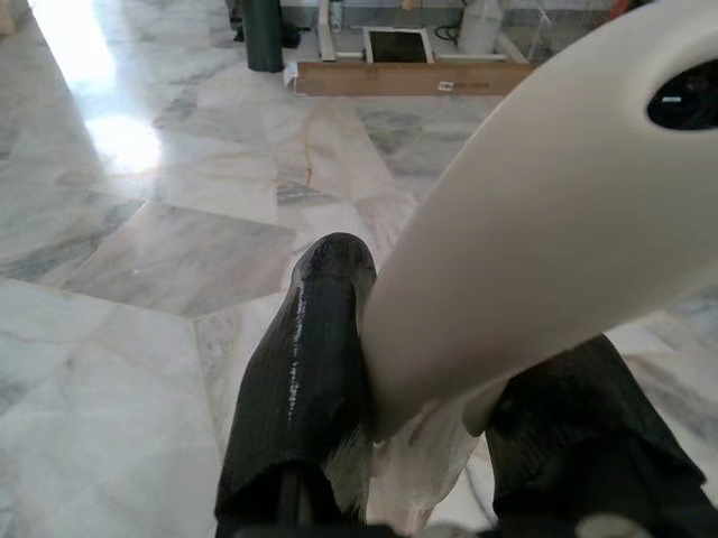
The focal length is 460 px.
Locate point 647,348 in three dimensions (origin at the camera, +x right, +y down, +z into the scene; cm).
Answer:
(57.8, 17.3, 90.3)

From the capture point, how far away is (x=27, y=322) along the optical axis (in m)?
0.872

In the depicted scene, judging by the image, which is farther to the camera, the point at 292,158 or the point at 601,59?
the point at 292,158

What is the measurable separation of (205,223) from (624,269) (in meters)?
1.089

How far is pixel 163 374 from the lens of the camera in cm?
81.9

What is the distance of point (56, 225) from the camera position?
41.29 inches

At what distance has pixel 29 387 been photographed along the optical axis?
795 mm

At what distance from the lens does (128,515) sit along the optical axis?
2.202 ft

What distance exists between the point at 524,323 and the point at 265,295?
2.924 ft

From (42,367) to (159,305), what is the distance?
0.221m

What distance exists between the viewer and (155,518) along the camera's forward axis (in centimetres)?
67.1

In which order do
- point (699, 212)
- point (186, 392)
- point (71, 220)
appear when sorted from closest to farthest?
1. point (699, 212)
2. point (186, 392)
3. point (71, 220)

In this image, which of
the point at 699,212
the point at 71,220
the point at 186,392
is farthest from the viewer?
the point at 71,220

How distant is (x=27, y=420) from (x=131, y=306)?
252 mm

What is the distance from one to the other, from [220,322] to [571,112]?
35.04 inches

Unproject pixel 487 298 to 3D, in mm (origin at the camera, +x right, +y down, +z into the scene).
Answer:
(23, 7, 82)

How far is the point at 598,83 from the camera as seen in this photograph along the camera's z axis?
69mm

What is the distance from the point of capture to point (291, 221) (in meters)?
1.099

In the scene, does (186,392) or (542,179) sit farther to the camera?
(186,392)

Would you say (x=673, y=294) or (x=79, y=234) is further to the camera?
(x=79, y=234)

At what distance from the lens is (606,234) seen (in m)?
0.066

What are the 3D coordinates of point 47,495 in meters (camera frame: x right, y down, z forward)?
(-0.469, 0.354, 0.684)

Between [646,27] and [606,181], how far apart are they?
0.026 m
